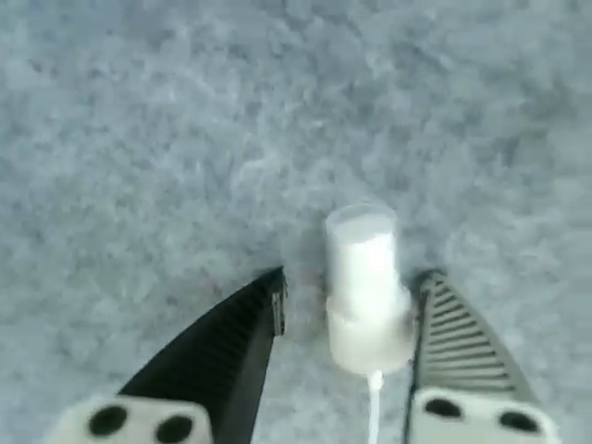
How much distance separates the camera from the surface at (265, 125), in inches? 3.8 in
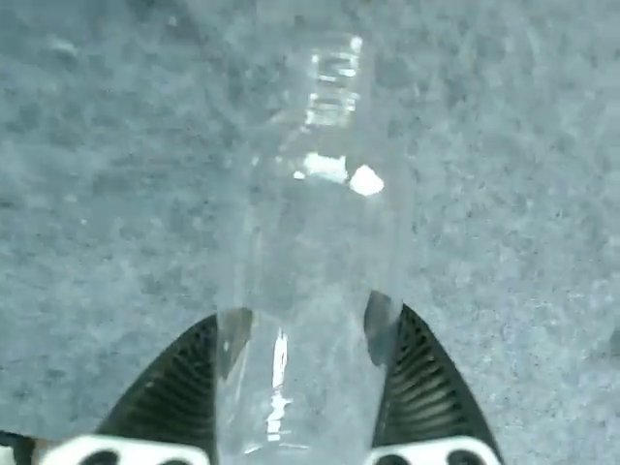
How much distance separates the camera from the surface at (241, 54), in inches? 5.8 in
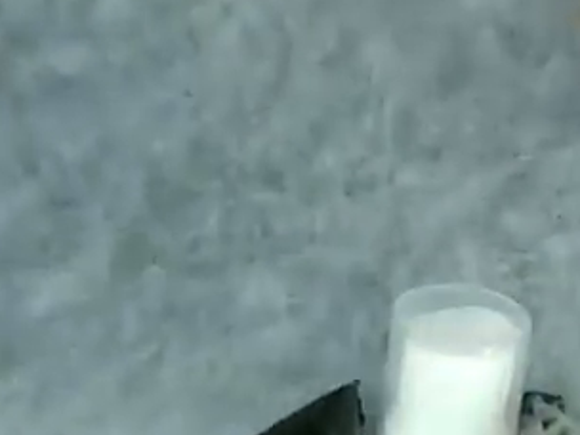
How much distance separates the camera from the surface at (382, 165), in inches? 4.3 in
